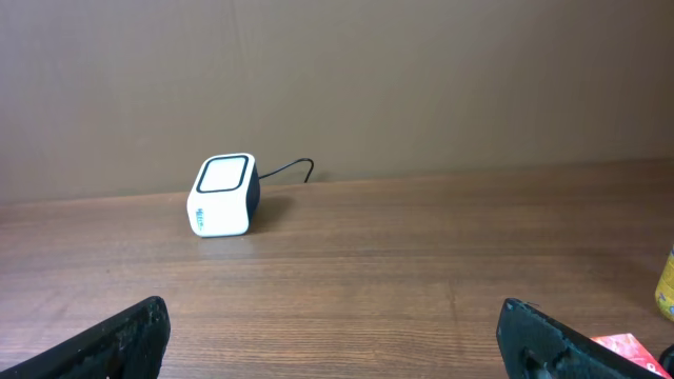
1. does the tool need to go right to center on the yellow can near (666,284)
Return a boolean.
True
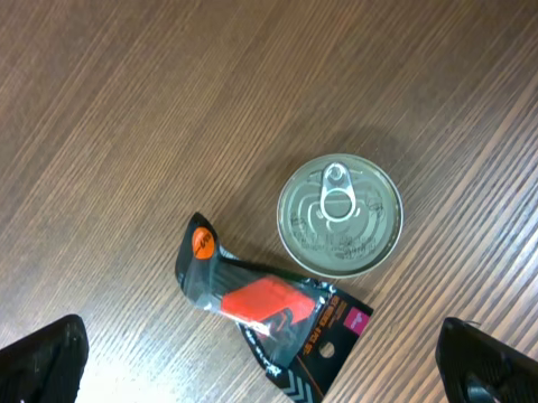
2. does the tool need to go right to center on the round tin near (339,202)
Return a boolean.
True
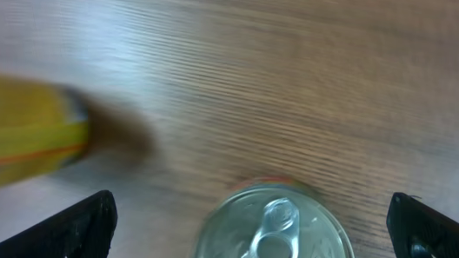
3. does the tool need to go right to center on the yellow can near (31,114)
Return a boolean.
False
